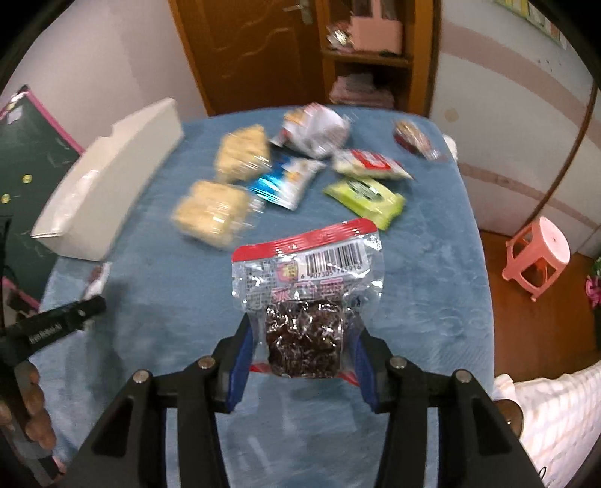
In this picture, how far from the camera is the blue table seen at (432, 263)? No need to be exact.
17 centimetres
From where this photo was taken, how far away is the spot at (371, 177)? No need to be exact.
23 centimetres
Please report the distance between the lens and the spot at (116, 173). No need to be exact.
22 centimetres
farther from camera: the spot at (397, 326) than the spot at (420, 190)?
No
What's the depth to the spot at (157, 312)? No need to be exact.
18 centimetres
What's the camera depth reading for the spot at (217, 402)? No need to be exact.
6 centimetres
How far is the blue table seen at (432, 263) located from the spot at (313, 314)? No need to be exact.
13 centimetres
